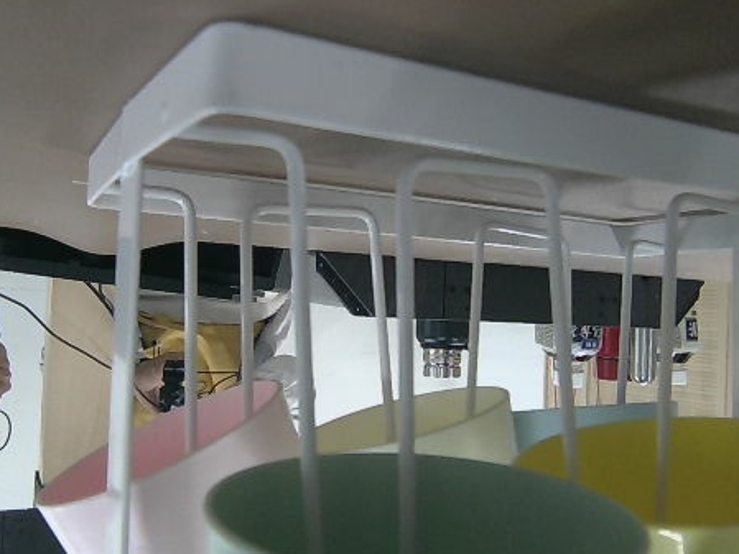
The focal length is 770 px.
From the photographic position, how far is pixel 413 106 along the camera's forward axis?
0.441ft

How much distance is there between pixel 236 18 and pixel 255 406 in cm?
13.7

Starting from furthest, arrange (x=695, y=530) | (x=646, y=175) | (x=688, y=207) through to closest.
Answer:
(x=688, y=207)
(x=646, y=175)
(x=695, y=530)

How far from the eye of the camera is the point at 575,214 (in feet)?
1.040

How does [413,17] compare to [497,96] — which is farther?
[497,96]

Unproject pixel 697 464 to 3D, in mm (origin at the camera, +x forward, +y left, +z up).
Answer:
(198, -85, -48)

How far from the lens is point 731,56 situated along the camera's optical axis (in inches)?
5.01

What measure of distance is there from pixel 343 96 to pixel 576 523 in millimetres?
90

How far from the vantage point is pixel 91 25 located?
12.4 centimetres

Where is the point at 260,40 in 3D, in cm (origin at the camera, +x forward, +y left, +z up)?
(12.1, 1.7, 3.7)

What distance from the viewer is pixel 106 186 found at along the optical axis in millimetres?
201

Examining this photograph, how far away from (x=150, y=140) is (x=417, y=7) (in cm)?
6.4

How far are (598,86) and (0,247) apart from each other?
42.4 centimetres

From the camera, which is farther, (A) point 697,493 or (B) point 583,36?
(A) point 697,493

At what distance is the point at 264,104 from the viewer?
121 millimetres

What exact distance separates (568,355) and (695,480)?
0.051m

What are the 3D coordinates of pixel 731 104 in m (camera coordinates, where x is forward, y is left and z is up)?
(0.154, -0.072, 0.035)

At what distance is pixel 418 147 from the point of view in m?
0.194

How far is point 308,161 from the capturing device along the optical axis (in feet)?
0.742

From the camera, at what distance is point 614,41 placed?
12.2cm

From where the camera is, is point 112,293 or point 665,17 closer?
point 665,17

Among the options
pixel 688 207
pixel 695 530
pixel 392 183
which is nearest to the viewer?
pixel 695 530

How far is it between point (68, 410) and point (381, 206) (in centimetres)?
89.5
